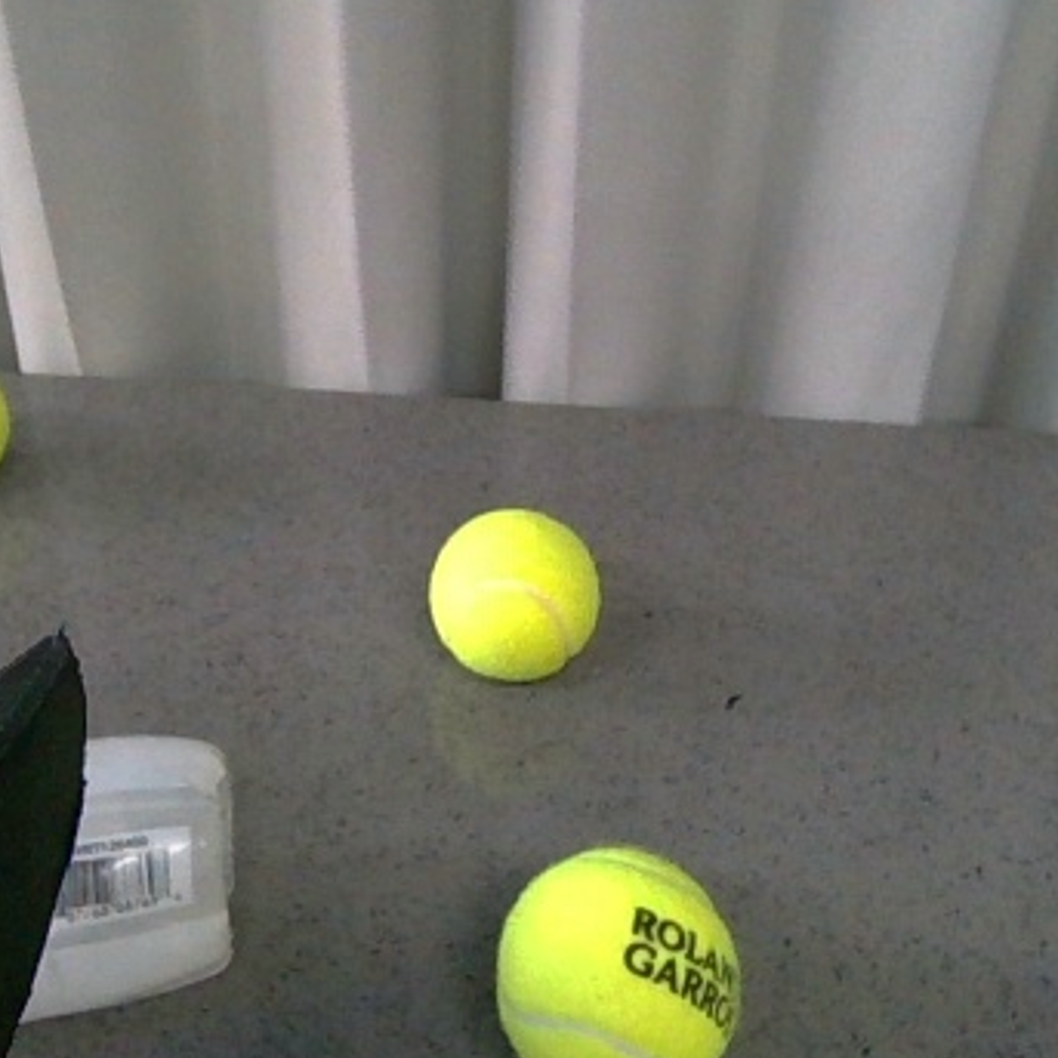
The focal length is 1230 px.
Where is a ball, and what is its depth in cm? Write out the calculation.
Pixel: (615, 960)
Endpoints: (508, 1036), (725, 927)
Apparent size = sqrt((725 - 508)^2 + (1036 - 927)^2) = 243 px
Actual size: about 6.6 cm
Depth = focal length * actual size / apparent size = 1230 * 6.6 / 243 = 33.4 cm
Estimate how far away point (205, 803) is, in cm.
35.6
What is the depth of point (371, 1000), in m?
0.373
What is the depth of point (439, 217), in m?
0.658
